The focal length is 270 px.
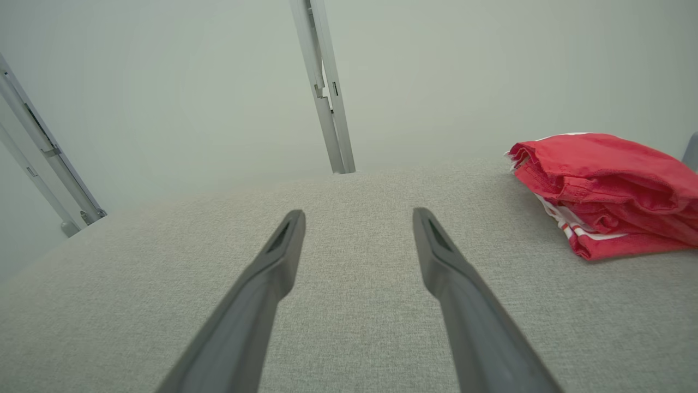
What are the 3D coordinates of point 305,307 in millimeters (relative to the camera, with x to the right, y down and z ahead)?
(-40, 104, 247)

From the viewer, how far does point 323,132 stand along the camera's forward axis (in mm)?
804

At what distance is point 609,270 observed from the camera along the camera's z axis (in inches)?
8.68

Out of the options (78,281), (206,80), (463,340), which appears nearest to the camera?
(463,340)

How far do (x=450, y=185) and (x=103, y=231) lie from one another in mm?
628

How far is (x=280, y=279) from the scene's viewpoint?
0.083 meters

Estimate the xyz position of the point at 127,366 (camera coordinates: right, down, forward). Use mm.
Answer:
(-200, 155, 232)

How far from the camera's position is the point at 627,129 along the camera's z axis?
673 millimetres

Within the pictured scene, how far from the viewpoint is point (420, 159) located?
0.790m

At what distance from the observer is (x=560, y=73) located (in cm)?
63.8

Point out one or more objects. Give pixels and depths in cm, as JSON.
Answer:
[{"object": "red garment", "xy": [605, 191], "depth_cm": 22.3}]

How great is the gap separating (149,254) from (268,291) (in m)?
0.402

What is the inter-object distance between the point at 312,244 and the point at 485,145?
2.074 ft

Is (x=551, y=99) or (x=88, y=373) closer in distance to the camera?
(x=88, y=373)

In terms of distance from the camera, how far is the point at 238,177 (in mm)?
922

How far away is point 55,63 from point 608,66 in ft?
5.184

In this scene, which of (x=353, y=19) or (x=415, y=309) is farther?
(x=353, y=19)

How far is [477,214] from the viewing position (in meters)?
0.315
